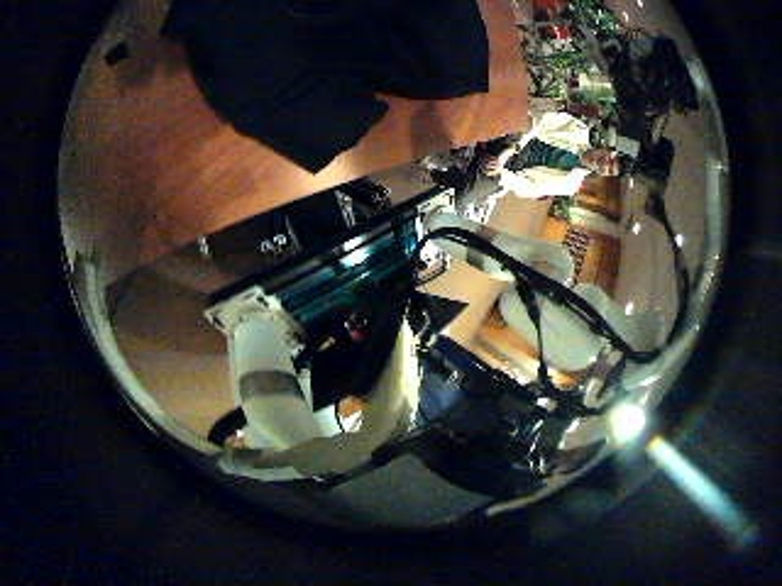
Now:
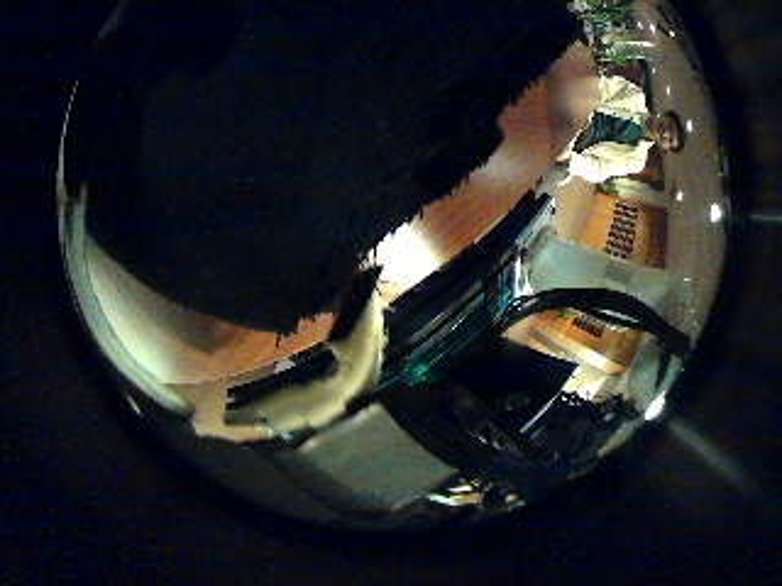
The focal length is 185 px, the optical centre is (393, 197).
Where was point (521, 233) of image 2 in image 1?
[420, 202]
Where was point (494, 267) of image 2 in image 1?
[399, 217]
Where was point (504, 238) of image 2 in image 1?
[410, 203]
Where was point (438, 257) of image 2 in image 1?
[354, 173]
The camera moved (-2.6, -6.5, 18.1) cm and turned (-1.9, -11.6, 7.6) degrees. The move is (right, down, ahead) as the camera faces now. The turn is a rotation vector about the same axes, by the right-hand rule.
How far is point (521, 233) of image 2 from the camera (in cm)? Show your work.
In image 1: (420, 202)
Lens distortion: too large to triangulate
Depth by eye ≈ 21.3 cm
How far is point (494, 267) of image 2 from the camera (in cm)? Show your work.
In image 1: (399, 217)
Lens distortion: too large to triangulate
Depth by eye ≈ 20.1 cm
